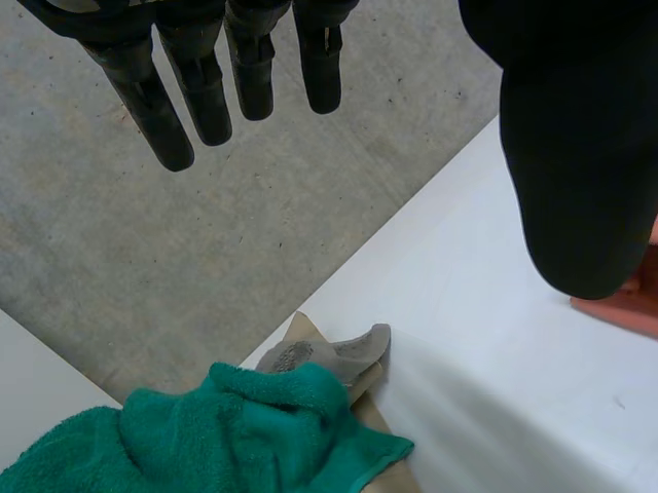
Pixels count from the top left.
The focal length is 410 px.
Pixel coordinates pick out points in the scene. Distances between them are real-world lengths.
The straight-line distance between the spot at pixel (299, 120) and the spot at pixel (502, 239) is 40 cm.
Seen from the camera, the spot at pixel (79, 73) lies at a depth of 58 cm.
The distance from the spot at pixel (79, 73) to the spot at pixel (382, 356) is 58 cm.
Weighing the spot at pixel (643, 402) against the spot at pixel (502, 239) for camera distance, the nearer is the spot at pixel (643, 402).
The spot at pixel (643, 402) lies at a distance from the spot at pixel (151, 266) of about 62 cm.
